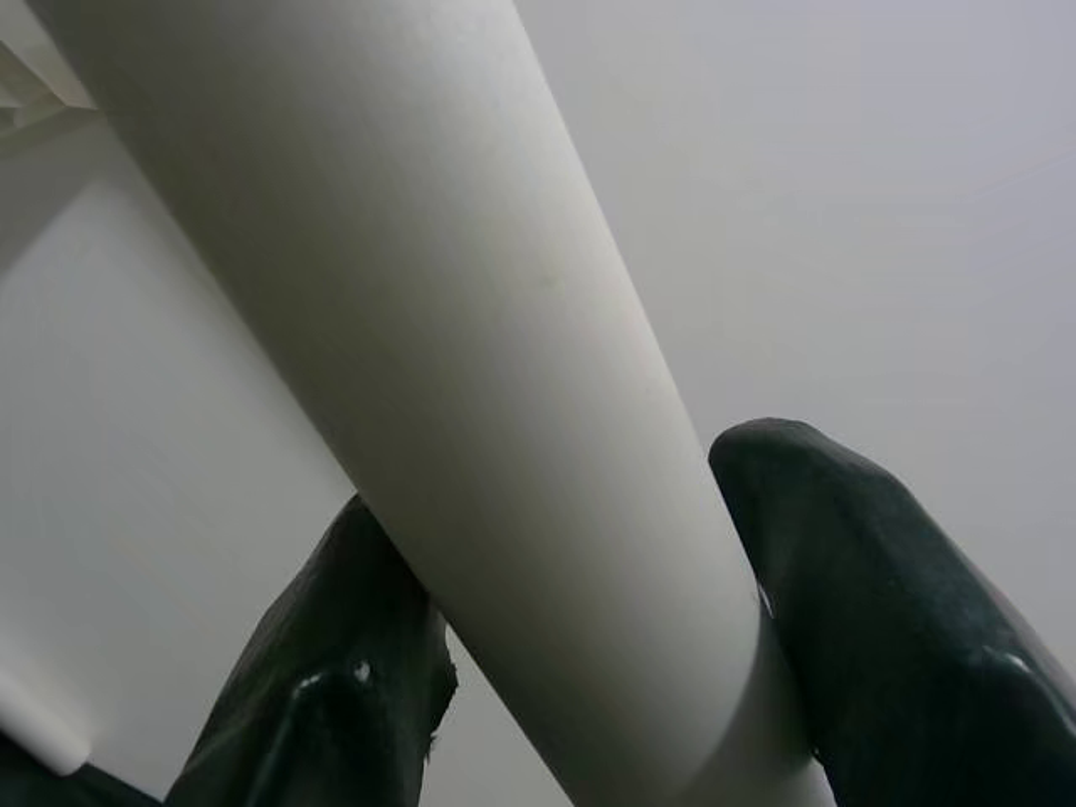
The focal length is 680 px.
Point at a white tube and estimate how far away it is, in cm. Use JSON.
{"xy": [367, 167], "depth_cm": 5.4}
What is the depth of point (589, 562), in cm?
6.1
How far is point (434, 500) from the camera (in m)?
0.06
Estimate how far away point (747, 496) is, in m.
0.08
